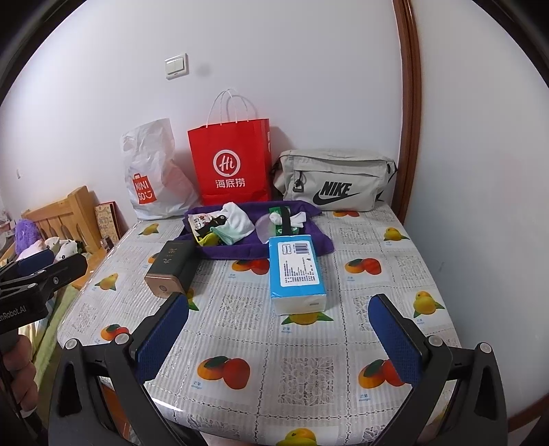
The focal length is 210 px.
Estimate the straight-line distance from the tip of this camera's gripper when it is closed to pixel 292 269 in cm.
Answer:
23.8

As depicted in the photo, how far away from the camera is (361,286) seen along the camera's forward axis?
39.0cm

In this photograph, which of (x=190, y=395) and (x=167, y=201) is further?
(x=167, y=201)

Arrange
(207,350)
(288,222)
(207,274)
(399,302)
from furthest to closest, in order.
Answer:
(288,222)
(207,274)
(399,302)
(207,350)

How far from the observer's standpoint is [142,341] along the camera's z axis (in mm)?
62

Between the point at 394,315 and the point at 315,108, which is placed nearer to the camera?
the point at 394,315

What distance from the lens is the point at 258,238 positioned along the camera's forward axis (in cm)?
53.1

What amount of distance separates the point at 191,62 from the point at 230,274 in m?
0.705

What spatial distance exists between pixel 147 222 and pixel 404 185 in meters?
0.952

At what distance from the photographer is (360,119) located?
60.9 cm

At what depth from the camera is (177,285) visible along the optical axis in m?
0.357

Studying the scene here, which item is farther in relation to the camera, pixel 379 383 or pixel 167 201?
pixel 167 201

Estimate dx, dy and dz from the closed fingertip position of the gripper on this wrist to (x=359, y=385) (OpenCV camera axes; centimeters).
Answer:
(11.5, 18.4, 10.3)

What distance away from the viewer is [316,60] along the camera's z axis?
0.504 meters

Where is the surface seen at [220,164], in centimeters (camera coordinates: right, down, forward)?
(-17.8, -20.8, 59.5)

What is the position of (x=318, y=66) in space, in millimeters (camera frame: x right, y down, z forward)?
(126, -541, 515)

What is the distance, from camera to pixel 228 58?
19.80 inches

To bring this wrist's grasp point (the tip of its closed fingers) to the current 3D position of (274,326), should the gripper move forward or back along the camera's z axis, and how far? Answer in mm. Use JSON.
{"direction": "forward", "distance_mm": 202}

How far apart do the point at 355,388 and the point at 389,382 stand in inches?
2.17

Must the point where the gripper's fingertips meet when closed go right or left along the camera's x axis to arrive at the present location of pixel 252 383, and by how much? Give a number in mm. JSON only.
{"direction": "left", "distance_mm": 40}

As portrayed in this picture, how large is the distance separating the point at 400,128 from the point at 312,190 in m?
0.434

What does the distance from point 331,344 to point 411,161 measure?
675mm

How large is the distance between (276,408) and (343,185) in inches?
22.21

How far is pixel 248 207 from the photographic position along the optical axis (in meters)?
0.628

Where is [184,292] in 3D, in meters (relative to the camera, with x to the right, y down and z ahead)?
(-0.188, 0.117, 0.376)

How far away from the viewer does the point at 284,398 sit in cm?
22.8

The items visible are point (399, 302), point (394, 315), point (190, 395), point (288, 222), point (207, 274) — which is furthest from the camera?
point (288, 222)
